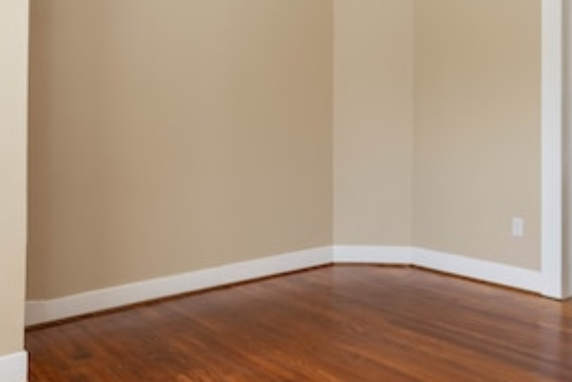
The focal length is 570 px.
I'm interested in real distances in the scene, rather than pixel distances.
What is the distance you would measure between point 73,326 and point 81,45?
4.95 ft

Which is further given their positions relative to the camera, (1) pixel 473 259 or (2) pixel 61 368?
(1) pixel 473 259

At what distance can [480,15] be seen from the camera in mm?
3732

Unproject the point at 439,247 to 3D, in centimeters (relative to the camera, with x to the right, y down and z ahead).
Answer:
(114, 41, 415)

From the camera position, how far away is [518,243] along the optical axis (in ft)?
11.9

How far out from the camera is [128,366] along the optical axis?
2.71 m

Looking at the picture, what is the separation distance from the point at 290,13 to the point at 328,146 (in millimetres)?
1041

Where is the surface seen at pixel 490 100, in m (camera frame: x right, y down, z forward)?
(1.40, -0.63, 3.72)

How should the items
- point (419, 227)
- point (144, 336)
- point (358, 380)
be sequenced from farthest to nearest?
point (419, 227), point (144, 336), point (358, 380)

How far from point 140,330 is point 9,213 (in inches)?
41.1

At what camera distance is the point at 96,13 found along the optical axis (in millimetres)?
3313

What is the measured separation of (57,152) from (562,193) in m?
2.91

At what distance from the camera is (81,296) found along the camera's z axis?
3.41 meters

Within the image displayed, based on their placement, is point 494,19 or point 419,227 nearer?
point 494,19

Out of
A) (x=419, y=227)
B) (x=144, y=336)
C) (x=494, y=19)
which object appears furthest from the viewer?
(x=419, y=227)

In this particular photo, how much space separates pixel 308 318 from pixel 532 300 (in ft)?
4.56

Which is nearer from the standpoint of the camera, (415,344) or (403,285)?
(415,344)

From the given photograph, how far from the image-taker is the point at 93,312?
345 cm

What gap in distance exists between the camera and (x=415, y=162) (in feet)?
14.1

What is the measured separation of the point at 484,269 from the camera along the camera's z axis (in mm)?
3841

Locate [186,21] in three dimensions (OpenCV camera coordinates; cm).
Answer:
(-60, -108, 365)

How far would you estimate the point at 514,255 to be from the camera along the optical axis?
3.65 m

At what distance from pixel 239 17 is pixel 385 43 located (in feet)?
3.75
